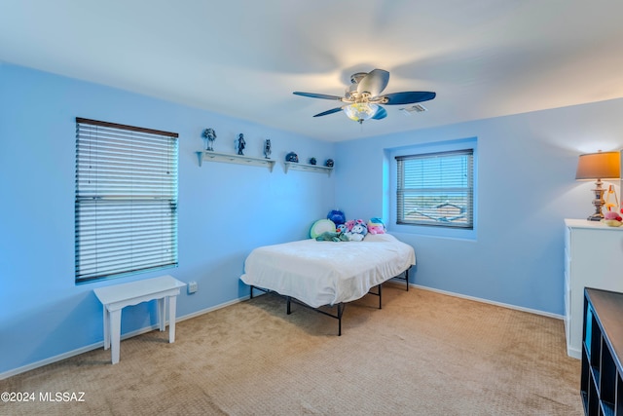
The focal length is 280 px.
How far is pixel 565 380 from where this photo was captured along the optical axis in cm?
206

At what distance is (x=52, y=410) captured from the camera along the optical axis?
1.79 meters

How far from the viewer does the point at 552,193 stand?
3145mm

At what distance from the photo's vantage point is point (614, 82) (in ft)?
7.88

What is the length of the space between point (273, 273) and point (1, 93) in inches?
106

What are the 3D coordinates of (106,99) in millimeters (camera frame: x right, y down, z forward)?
(-1895, -999, 2604)

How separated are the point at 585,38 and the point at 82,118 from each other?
3.80 metres

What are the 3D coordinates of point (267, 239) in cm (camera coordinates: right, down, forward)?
(-63, 44, 402)

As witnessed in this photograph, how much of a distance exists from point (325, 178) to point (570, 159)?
126 inches

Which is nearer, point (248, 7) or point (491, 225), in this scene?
point (248, 7)

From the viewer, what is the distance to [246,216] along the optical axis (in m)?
3.76

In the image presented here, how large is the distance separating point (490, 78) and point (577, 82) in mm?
774

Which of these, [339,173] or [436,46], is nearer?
[436,46]

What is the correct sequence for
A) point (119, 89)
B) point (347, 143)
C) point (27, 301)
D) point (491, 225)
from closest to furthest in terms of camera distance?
point (27, 301)
point (119, 89)
point (491, 225)
point (347, 143)

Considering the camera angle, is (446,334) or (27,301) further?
(446,334)

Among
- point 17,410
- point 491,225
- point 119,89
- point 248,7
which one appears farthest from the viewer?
point 491,225

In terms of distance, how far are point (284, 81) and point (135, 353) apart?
106 inches

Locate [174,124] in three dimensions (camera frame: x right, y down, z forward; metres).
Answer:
(-1.49, -0.91, 3.06)

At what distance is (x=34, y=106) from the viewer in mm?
2258

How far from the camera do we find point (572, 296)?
2.37 metres

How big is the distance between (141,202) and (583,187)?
462 centimetres

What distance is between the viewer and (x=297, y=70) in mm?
2223

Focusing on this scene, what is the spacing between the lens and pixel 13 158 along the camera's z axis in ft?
7.13
